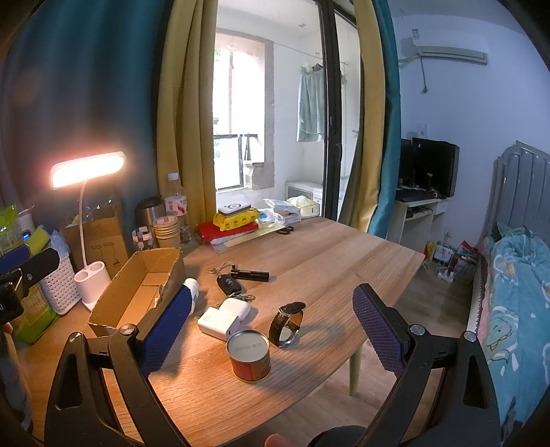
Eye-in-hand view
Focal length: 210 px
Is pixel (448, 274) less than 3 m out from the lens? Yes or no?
Yes
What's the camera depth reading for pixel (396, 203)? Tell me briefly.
I'd say 1.084 m.
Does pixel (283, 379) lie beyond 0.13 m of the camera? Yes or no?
Yes
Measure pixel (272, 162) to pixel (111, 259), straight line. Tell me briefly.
approx 2.350 m
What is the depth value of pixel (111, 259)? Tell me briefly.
Estimated at 0.415 m.
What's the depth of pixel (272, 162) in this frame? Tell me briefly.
Its depth is about 2.559 m.
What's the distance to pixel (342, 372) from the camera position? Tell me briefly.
That's 0.836 m.
